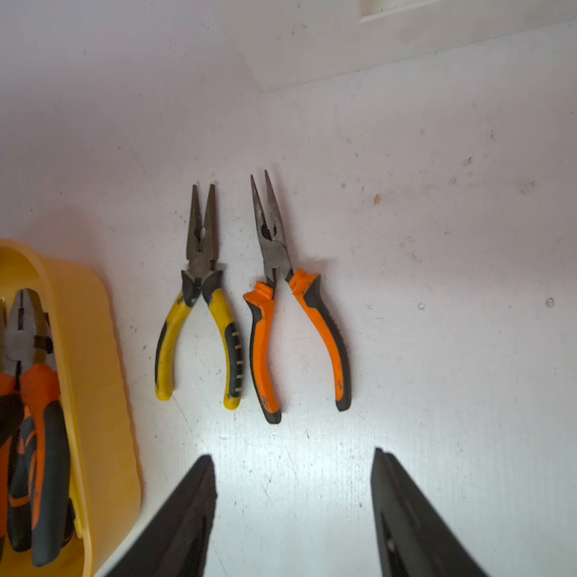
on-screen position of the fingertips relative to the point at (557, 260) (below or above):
Below.
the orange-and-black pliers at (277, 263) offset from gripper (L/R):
Left: 20 millimeters.
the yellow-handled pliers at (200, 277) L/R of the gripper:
Left.
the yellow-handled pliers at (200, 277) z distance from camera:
251 millimeters.
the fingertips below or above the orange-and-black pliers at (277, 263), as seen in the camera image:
Below.
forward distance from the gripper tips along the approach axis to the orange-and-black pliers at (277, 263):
152 millimeters.
